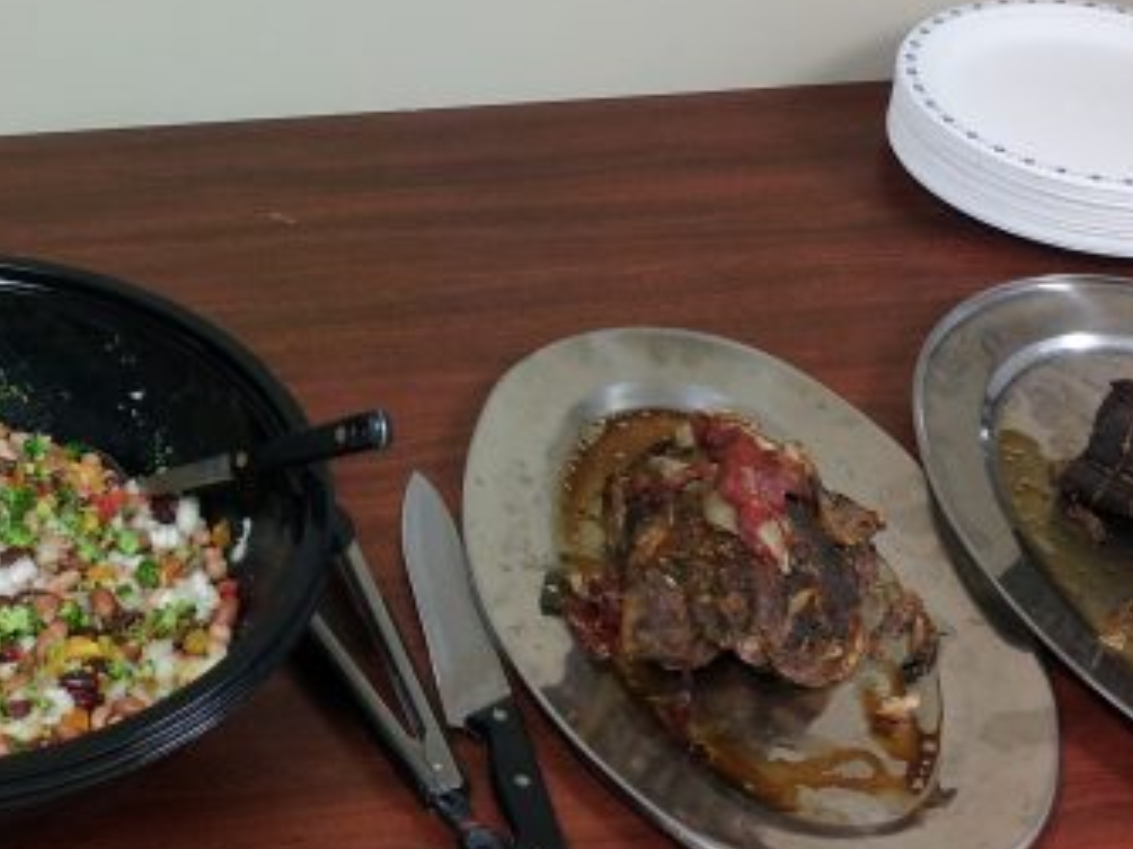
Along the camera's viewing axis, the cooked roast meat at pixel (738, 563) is 1.34 metres out.
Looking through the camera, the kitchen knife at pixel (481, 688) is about 1.32 metres away.
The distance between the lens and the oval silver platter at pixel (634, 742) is 1.31 metres.
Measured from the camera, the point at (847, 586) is 1.34 metres away.
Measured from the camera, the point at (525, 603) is 1.38 metres away.
